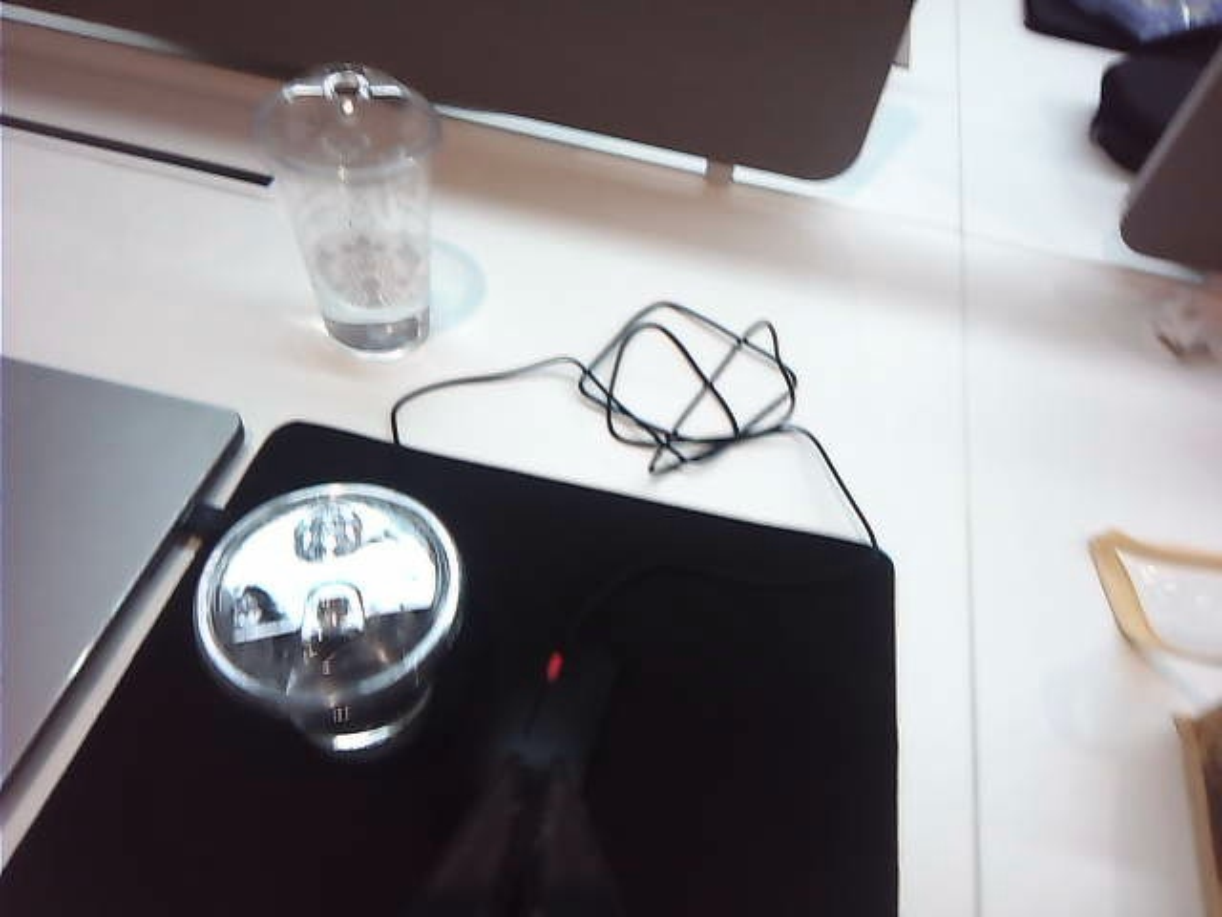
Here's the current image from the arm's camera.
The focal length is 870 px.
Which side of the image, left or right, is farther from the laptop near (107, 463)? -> Right.
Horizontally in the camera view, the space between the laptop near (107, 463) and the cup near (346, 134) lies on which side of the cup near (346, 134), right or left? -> Left.
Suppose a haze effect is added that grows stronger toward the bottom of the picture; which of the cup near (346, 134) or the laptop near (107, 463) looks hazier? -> The laptop.
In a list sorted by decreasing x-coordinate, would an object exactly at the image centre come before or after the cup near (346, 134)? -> Before.
